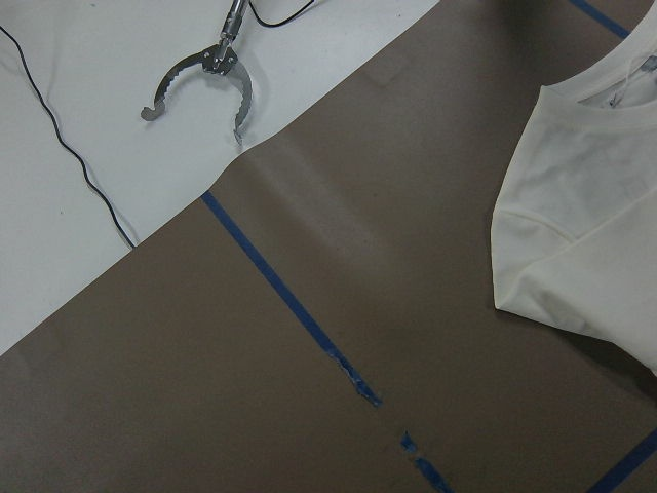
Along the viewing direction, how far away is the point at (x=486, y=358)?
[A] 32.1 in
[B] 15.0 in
B
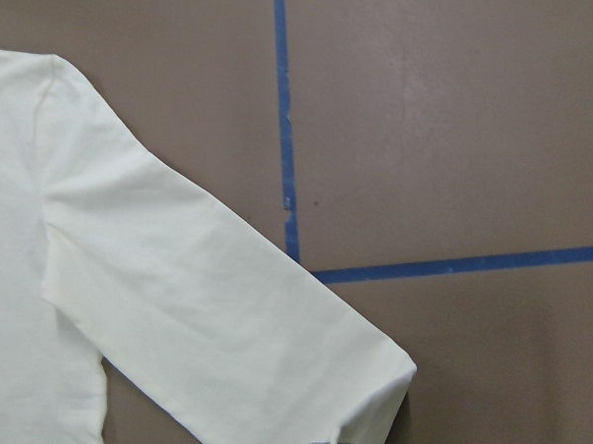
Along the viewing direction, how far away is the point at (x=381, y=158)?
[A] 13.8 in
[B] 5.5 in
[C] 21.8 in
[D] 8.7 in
A
